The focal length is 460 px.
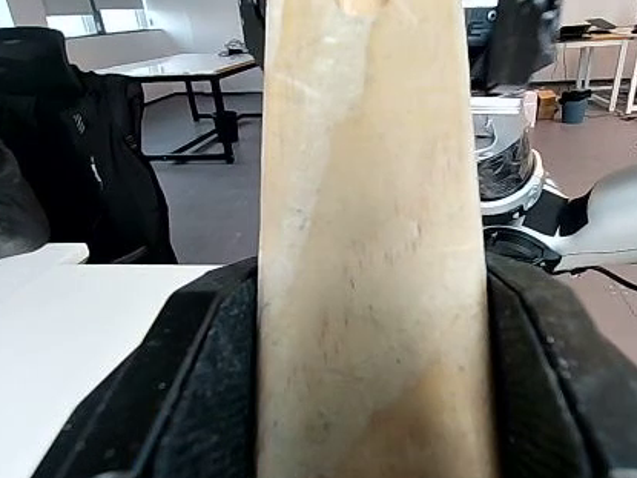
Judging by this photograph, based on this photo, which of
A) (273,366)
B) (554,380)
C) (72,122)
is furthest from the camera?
(72,122)

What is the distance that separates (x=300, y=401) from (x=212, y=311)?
20mm

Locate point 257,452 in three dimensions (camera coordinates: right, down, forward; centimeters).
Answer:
(-1.0, 3.4, 7.5)

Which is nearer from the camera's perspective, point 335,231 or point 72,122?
point 335,231

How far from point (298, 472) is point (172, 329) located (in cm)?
2.9

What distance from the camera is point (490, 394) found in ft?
0.227

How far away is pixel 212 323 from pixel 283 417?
0.064 feet

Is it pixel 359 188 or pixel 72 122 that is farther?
pixel 72 122

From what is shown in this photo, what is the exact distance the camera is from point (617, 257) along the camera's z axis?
0.330m

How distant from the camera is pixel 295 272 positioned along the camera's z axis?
0.252 ft

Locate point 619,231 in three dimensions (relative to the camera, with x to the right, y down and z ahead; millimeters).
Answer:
(218, -6, 320)

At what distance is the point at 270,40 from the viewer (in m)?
0.085

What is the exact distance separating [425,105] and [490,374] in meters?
0.045

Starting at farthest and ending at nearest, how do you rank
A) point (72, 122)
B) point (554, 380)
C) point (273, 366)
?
point (72, 122), point (273, 366), point (554, 380)

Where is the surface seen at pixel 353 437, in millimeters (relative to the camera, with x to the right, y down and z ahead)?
(6, 31, 72)

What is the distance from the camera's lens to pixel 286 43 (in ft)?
0.273

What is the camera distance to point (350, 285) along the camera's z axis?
2.94 inches

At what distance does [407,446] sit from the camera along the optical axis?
0.070 metres

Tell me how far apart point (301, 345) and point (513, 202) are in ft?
0.966

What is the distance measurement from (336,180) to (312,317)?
23 millimetres

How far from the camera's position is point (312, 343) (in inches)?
2.93

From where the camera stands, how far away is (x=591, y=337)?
0.193 feet

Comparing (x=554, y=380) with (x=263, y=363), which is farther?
(x=263, y=363)
